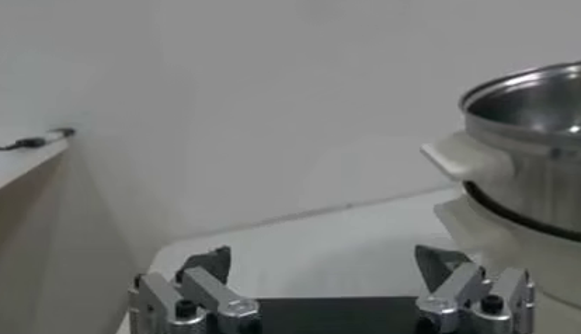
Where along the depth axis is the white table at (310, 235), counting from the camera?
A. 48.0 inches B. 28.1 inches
B.
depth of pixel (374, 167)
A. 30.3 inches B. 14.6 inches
A.
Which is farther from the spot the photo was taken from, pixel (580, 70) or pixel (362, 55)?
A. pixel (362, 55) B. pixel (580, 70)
A.
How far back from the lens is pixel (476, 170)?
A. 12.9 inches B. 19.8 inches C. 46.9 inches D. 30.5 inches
A.
